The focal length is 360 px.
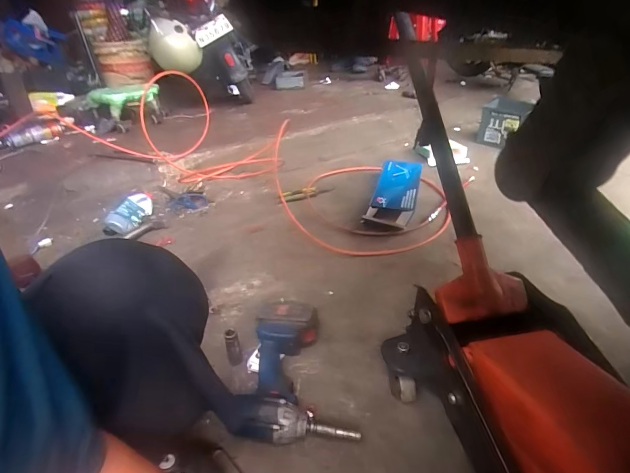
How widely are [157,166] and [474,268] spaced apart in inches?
45.33

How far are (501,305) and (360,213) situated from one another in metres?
0.537

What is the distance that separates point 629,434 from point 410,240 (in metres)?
0.660

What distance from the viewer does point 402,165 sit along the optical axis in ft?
4.008

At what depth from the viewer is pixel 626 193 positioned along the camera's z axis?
1.059 metres

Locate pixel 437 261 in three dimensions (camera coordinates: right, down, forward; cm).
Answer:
(30.1, 6.2, 89.3)

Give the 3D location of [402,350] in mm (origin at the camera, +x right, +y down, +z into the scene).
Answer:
(141, 183, 581)

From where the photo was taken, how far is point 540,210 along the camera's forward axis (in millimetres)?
231

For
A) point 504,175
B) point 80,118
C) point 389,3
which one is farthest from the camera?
point 80,118

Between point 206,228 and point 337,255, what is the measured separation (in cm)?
42.6

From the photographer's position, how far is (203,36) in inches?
68.46

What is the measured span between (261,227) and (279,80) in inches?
74.87

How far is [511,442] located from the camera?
1.338 feet

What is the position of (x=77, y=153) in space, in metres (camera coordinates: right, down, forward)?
(-0.980, -0.344, 1.498)

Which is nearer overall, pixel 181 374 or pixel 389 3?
pixel 181 374

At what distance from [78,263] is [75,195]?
47.19 inches

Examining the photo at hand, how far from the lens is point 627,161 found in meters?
1.179

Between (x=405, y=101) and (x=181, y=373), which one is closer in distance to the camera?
(x=181, y=373)

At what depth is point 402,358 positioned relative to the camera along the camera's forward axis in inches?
22.29

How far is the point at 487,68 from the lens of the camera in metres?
2.248

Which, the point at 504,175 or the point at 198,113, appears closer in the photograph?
the point at 504,175

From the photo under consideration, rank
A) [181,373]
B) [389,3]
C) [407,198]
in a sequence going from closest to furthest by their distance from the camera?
[181,373]
[389,3]
[407,198]

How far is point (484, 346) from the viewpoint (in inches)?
20.02
